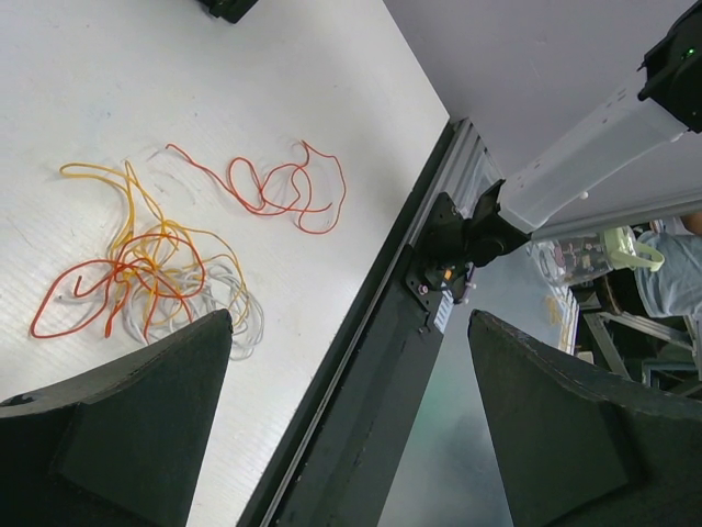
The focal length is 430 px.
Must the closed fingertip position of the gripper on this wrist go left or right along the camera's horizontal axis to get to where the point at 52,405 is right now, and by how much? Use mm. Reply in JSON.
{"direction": "left", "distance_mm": 48}

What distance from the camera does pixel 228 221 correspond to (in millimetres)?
405

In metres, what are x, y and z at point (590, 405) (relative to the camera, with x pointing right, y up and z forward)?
(0.041, -0.023, 0.073)

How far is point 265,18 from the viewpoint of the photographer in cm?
47.7

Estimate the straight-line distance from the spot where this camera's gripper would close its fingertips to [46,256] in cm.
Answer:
26.0

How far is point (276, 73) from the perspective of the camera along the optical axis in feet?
1.566

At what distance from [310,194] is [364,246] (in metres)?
0.101

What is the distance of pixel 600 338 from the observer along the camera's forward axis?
2.966 metres

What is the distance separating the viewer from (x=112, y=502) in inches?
3.04

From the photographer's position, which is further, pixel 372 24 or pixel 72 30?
pixel 372 24

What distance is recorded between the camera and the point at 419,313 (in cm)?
59.2

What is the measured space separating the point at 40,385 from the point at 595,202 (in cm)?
89.9

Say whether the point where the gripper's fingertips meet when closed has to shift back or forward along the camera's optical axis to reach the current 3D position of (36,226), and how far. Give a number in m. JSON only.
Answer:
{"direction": "forward", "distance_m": 0.146}

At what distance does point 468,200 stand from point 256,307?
47.8cm

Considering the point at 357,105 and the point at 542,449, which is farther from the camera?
the point at 357,105

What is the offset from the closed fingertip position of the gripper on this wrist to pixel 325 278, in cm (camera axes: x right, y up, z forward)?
(-3.0, 0.8, 33.4)

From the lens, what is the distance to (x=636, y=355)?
331.9 centimetres

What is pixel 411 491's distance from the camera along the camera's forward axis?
52.9 centimetres

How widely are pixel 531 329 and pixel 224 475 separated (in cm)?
67.7

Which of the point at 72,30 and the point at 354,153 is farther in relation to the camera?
the point at 354,153

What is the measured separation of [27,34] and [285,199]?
0.241 meters

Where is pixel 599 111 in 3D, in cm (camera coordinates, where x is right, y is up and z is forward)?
(23.5, 15.2, 40.7)

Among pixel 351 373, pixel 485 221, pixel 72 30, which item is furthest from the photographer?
pixel 485 221

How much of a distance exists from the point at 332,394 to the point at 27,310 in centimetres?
29.0

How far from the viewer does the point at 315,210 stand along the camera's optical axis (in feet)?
1.594

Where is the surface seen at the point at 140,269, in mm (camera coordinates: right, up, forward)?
(-169, 1, 340)

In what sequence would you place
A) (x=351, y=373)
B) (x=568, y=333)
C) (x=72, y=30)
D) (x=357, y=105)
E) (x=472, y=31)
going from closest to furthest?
(x=72, y=30)
(x=351, y=373)
(x=357, y=105)
(x=472, y=31)
(x=568, y=333)
